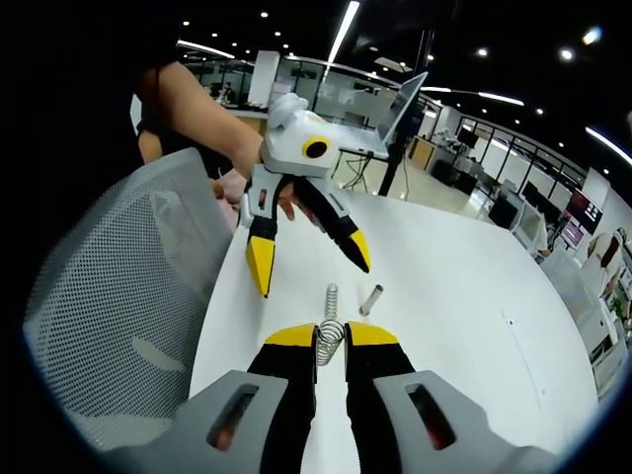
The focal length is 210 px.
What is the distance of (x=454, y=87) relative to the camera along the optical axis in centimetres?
374.4

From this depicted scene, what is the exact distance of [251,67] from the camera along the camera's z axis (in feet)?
12.662

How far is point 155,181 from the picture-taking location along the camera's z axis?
18.9 cm

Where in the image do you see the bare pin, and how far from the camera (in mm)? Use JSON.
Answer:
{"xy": [370, 299], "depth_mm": 267}

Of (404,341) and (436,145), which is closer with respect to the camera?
(404,341)

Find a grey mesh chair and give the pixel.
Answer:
[110, 297]

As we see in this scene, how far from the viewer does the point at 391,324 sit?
0.280 m

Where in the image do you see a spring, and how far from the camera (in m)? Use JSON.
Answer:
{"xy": [331, 346], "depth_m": 0.117}

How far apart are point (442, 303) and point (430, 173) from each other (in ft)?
16.262

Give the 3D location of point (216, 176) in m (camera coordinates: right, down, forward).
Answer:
(-0.517, -0.275, 0.887)

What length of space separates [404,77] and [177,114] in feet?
20.154

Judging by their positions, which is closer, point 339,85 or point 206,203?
point 206,203

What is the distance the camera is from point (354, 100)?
4.509 metres

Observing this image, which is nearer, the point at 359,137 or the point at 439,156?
the point at 359,137

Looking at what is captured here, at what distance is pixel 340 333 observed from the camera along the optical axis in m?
0.116

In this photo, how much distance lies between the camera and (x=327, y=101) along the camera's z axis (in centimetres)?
459.5

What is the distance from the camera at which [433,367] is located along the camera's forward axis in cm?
22.3

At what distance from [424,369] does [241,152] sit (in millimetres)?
378

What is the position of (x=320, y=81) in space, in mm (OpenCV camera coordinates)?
(-99, -3899, 4349)

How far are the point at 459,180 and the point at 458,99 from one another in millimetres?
2763
